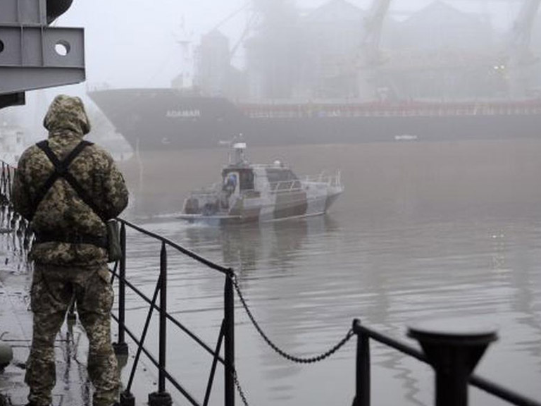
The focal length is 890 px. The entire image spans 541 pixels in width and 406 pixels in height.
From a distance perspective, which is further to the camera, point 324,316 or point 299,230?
point 299,230

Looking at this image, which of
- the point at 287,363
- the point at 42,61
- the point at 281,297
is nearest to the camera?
the point at 42,61

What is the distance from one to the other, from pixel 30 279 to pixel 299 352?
481cm

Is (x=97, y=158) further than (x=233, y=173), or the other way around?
(x=233, y=173)

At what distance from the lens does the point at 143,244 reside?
32866mm

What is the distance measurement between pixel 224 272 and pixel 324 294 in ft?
54.7

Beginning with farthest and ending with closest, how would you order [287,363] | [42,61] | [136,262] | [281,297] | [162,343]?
[136,262] > [281,297] > [287,363] > [42,61] > [162,343]

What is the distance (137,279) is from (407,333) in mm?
21642

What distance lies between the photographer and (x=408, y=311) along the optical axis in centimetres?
1817

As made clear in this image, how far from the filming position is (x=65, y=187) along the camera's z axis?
13.7ft

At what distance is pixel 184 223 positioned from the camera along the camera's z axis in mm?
44281

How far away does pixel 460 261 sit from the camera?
90.1 ft

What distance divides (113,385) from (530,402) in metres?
2.90

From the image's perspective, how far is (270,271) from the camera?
26.1 meters

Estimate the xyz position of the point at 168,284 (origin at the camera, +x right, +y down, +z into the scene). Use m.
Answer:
(-2.49, 1.99, 21.62)

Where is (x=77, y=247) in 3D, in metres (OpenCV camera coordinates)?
(-0.92, 0.21, 4.19)

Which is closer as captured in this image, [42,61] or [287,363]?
[42,61]

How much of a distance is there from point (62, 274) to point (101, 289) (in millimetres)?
199

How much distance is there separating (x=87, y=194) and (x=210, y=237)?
3346 cm

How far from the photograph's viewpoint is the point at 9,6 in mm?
6653

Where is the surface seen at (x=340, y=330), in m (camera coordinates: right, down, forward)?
(1.22, 2.21, 15.45)

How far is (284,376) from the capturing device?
1173cm

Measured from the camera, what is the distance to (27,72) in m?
6.46
